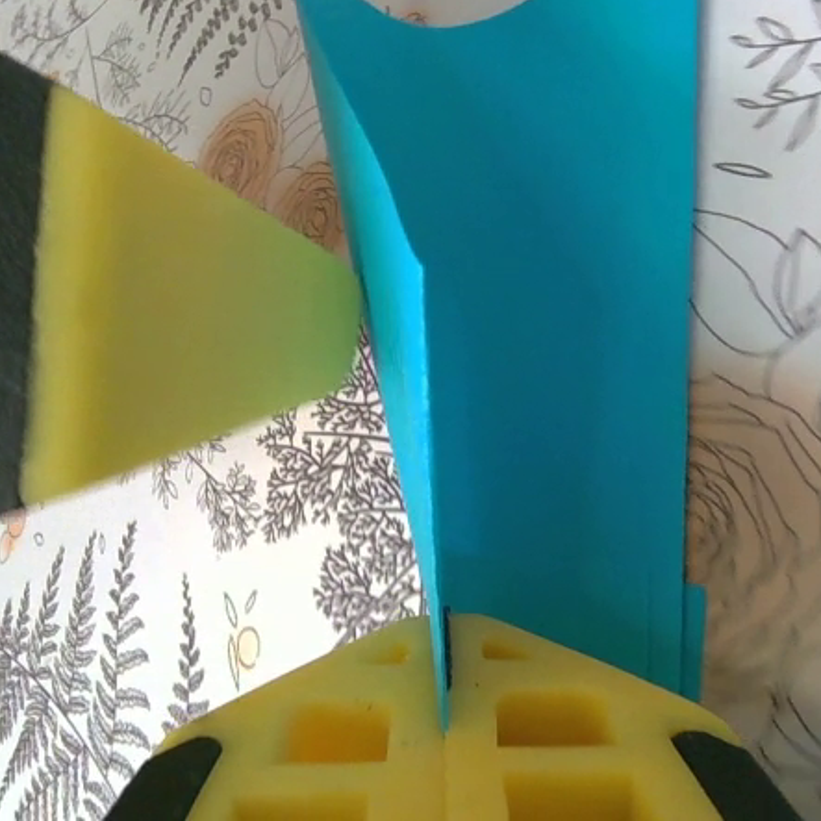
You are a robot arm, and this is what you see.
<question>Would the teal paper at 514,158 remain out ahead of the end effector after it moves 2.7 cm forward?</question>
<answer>Yes.</answer>
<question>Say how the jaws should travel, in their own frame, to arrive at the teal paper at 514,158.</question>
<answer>Right: 1.2 cm, then up: 5.5 cm, then forward: 4.8 cm.</answer>
